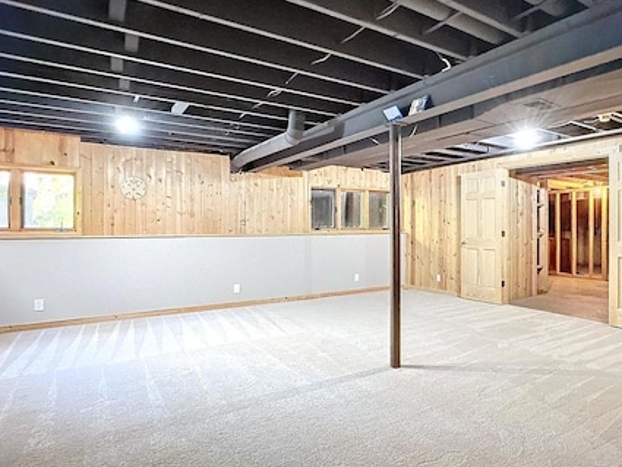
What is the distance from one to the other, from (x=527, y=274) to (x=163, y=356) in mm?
5682

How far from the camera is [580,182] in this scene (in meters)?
8.42

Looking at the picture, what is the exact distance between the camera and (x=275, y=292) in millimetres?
6879

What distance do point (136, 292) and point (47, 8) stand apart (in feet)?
13.7

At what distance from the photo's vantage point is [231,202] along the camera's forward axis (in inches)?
279

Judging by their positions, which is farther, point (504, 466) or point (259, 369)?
point (259, 369)

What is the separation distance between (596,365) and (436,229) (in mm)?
4427

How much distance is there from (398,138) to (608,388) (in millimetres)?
2555

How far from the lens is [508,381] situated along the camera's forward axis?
311cm

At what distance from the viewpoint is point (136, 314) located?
5.98m

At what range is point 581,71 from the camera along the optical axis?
238 centimetres

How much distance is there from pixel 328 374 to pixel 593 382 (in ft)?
6.68

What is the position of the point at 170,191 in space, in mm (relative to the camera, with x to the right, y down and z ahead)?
(-2040, -649, 6714)

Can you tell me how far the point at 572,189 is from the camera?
28.5 ft

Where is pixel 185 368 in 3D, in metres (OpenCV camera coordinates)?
(-1.03, 1.13, 3.85)

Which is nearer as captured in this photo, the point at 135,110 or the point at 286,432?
the point at 286,432

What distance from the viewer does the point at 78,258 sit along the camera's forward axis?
5678mm

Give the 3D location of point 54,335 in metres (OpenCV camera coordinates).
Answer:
(-2.73, 1.10, 5.17)

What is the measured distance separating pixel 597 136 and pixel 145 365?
17.7 feet

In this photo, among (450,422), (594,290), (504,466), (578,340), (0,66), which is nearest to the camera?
(504,466)

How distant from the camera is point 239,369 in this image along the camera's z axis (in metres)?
3.74

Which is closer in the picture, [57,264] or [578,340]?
[578,340]

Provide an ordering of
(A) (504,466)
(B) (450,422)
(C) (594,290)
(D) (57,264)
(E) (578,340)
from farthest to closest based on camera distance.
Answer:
(C) (594,290) > (D) (57,264) > (E) (578,340) > (B) (450,422) > (A) (504,466)
